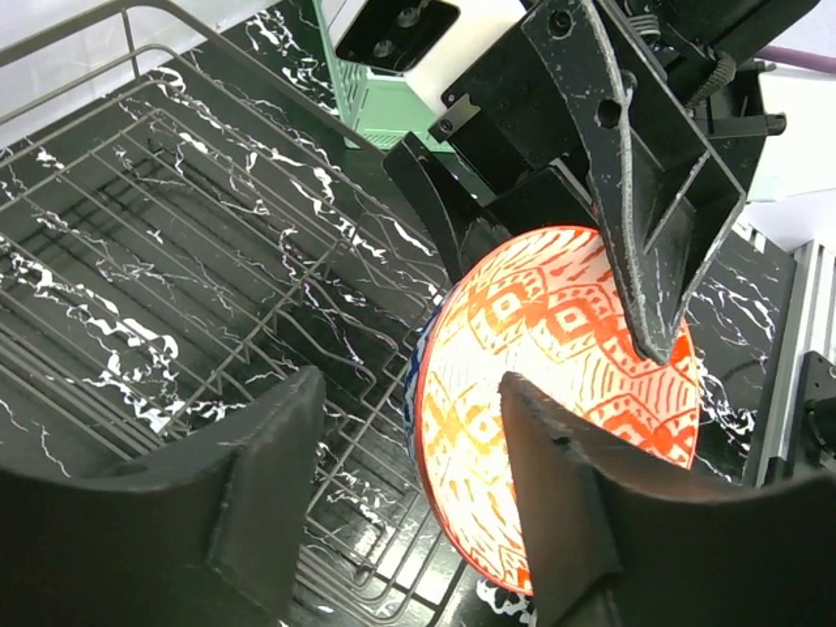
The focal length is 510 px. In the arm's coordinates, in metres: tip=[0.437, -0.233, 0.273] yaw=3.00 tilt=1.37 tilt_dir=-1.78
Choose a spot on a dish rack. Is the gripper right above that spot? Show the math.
Dish rack: at (192, 255)
Where the gripper would land: (413, 384)
Offset right in the image ≈ -0.110 m
Offset up in the image ≈ 0.185 m
Image right, in the arm's axes = (cos(yaw), sin(yaw)) = (cos(3.00), sin(3.00)) = (-0.990, 0.141)
Image up, in the arm's axes = (-sin(yaw), cos(yaw)) = (-0.141, -0.990)
Move = offset right × image right + offset up × image up = -0.110 × (-0.990, 0.141) + 0.185 × (-0.141, -0.990) = (0.083, -0.199) m
Goal = tip + move = (0.437, -0.233) + (0.083, -0.199) = (0.520, -0.432) m
Distance to move = √(0.083² + (-0.199)²) = 0.216 m
Lined up (within 0.02 m)? 0.216 ≥ 0.02, so no
